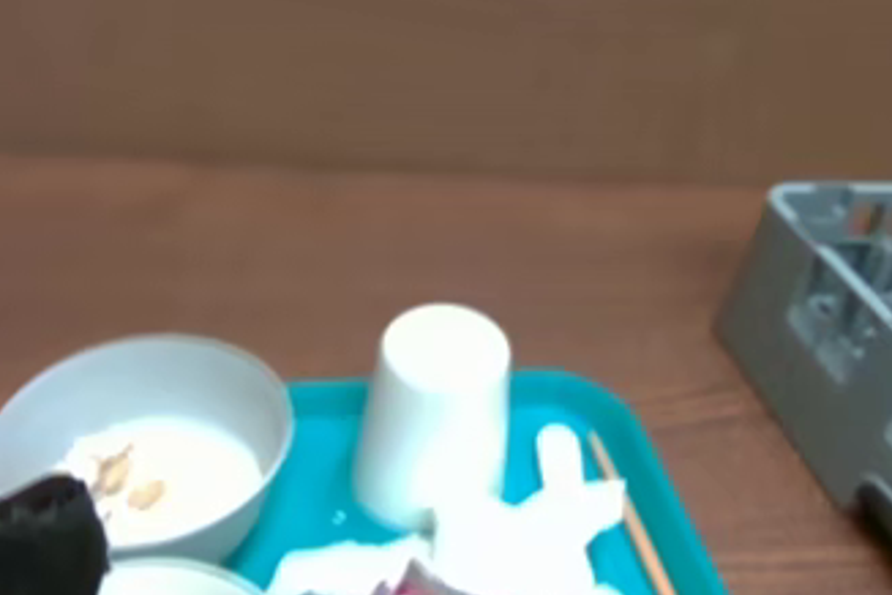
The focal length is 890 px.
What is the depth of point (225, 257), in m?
0.566
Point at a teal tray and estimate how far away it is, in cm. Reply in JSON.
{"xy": [312, 517], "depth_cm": 40.4}
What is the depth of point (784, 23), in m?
0.709
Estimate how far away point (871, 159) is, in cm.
80.9
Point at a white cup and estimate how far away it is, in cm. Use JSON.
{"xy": [432, 440], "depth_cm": 38.8}
